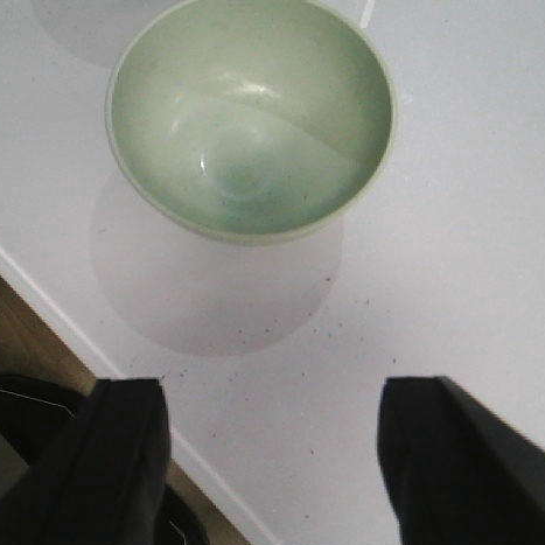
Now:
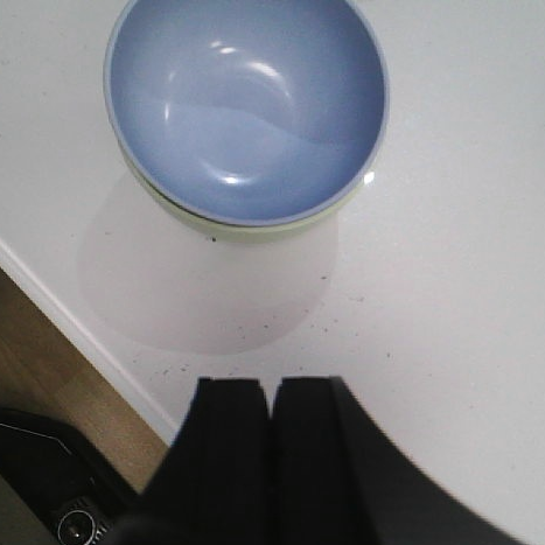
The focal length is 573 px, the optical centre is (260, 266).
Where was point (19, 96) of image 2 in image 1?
[7, 80]
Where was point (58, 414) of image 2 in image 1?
[66, 381]
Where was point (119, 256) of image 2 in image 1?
[114, 255]
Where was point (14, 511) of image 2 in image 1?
hidden
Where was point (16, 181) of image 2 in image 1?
[6, 174]
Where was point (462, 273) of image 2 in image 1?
[474, 274]
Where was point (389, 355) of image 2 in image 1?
[394, 361]
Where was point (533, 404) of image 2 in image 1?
[543, 413]
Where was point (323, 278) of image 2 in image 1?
[328, 279]
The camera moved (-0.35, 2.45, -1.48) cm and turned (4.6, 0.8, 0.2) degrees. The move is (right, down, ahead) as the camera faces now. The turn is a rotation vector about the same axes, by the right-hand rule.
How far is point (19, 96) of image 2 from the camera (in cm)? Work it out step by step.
Match in image 1: (7, 80)
Lens distortion: small
With the camera's turn undone = (7, 80) rotated by (-4.6, -0.8, -0.2) degrees = (3, 130)
Shift in y = 130 − 96 = 34 px
Pixels from centre = 130 − 266 = -136 px
Depth = (focal length × move down − pixels from centre × move ahead) / shift = (573 × 2.45 − (-136) × (-1.48)) / 34 = (1403.85 − 201.28) / 34 = 1202.57 / 34 = 35.4 cm
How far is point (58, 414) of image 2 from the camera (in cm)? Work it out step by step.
Match in image 1: (66, 381)
Lens distortion: small
With the camera's turn undone = (66, 381) rotated by (-4.6, -0.8, -0.2) degrees = (54, 431)
Shift in y = 431 − 414 = 17 px
Pixels from centre = 431 − 266 = 165 px
Depth = (focal length × move down − pixels from centre × move ahead) / shift = (573 × 2.45 − 165 × (-1.48)) / 17 = (1403.85 − (-244.2)) / 17 = 1648.05 / 17 = 96.9 cm
